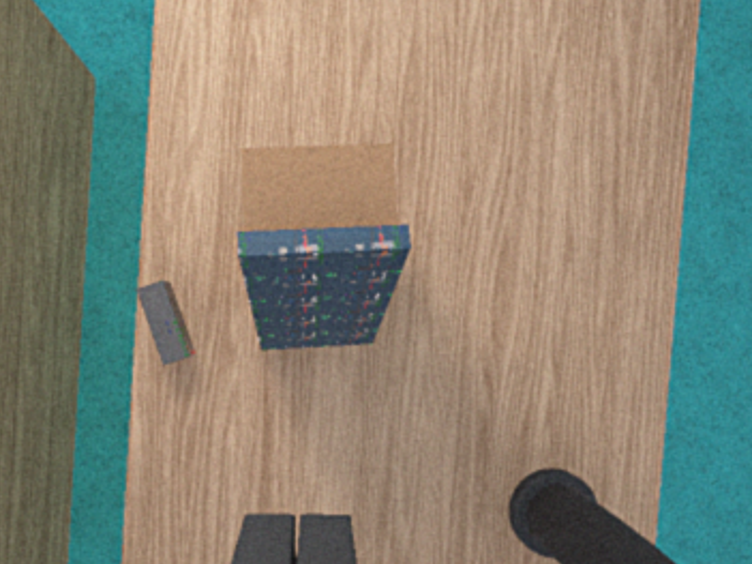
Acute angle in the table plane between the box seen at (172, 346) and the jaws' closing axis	71 deg
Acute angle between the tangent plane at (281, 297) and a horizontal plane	73 deg
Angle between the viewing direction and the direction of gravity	8 deg
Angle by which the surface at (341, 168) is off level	0 deg
